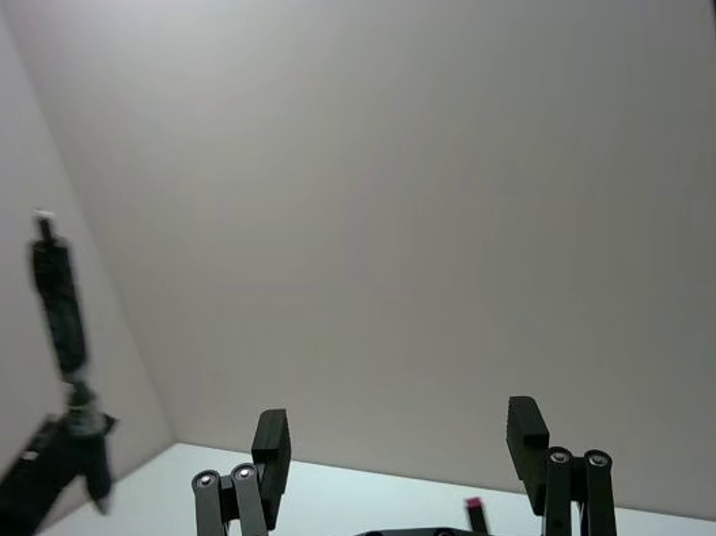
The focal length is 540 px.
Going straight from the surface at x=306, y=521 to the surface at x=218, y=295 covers 33.8 cm.
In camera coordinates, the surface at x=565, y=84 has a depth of 43.1 cm.
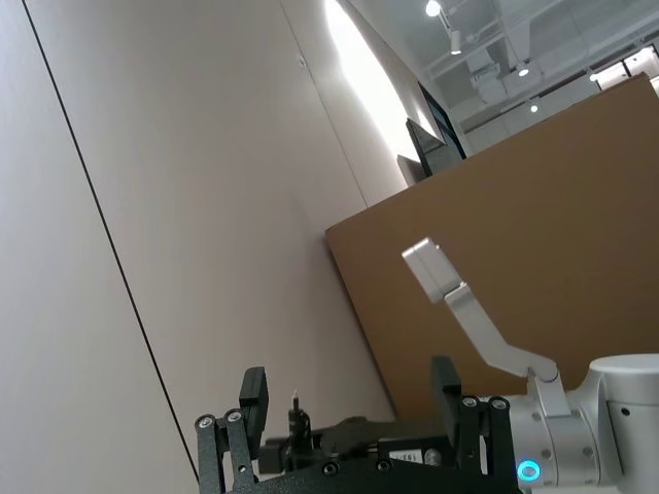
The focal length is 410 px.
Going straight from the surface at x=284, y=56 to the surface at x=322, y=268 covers 74.4 cm.
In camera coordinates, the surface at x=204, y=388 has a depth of 58.8 cm.
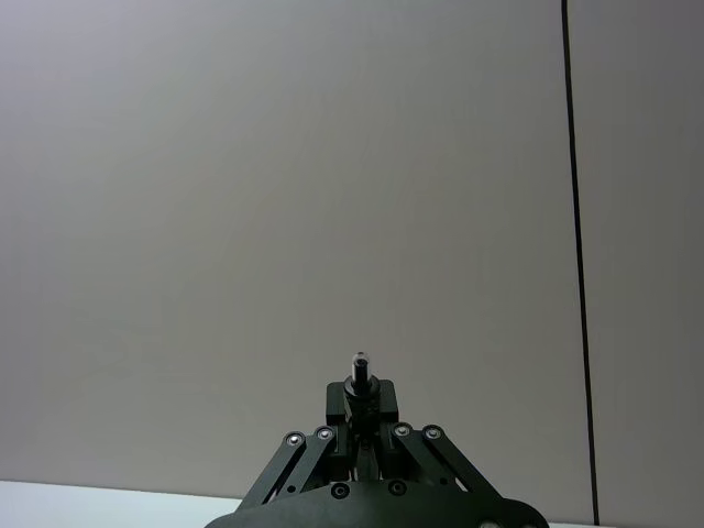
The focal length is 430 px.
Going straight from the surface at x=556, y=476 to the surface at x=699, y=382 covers 15.4 cm.
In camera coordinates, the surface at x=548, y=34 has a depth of 33.9 cm.
